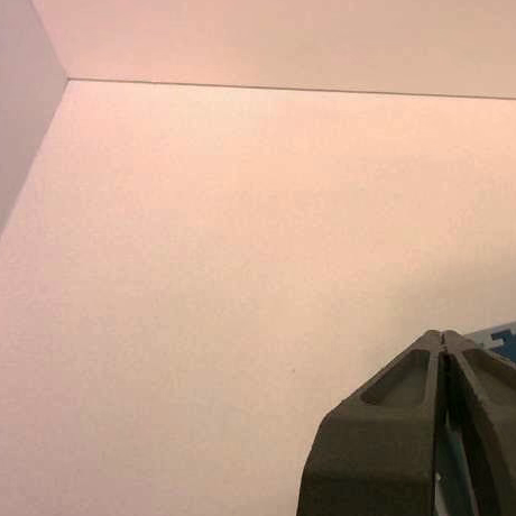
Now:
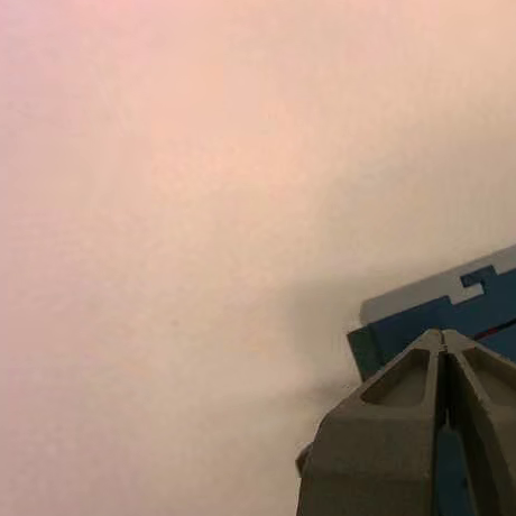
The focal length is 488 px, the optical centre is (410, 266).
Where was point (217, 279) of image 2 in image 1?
[323, 346]
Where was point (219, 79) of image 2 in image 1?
[334, 226]
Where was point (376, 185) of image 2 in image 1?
[430, 296]
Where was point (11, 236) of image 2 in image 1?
[196, 307]
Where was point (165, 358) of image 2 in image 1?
[284, 394]
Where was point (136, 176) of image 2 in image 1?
[278, 278]
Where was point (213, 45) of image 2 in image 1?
[332, 207]
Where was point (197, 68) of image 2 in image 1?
[322, 219]
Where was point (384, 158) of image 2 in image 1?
[435, 280]
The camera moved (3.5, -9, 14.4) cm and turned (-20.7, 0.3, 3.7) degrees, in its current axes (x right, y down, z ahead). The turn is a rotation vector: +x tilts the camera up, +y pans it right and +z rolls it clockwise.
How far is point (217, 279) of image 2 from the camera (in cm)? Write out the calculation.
Same point in image 1: (323, 346)
Lens distortion: small
With the camera's turn undone = (323, 346) rotated by (20.7, -0.3, -3.7) degrees = (320, 173)
Parallax in y = 173 - 279 = -106 px
Pixels from centre = 173 - 266 = -93 px
Depth = (focal length * move down - pixels from centre * move ahead) / parallax = (488 * (-9) - (-93) * 14.4) / (-106) = (-4392 - (-1339.2)) / (-106) = -3052.8 / (-106) = 28.8 cm
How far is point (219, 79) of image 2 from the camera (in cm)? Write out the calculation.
Same point in image 1: (334, 226)
Lens distortion: small
With the camera's turn undone = (334, 226) rotated by (20.7, -0.3, -3.7) degrees = (315, 40)
Parallax in x = 315 - 219 = 96 px
Pixels from centre = 315 - 410 = -95 px
Depth = (focal length * move right - pixels from centre * move ahead) / parallax = (488 * 3.5 - (-95) * 14.4) / 96 = (1708 - (-1368)) / 96 = 3076 / 96 = 32.0 cm
